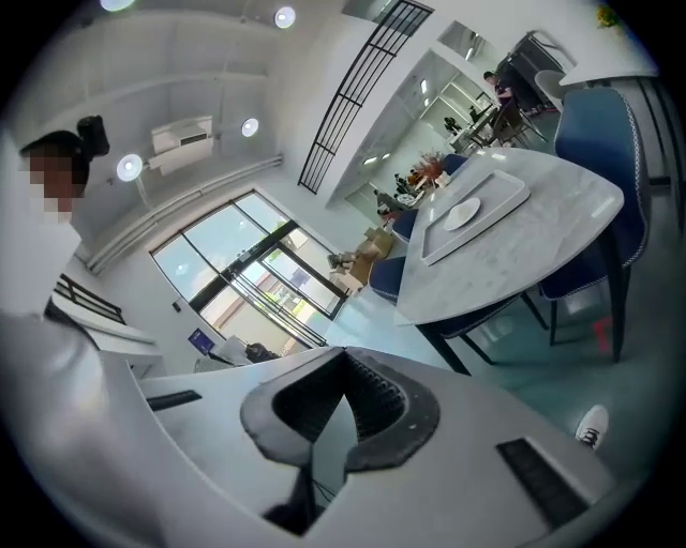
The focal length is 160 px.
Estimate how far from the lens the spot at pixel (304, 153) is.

13.8 ft

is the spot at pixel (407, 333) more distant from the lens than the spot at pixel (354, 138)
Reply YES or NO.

NO

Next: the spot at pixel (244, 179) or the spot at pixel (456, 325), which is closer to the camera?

the spot at pixel (456, 325)

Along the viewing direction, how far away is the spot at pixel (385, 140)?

13.7 ft

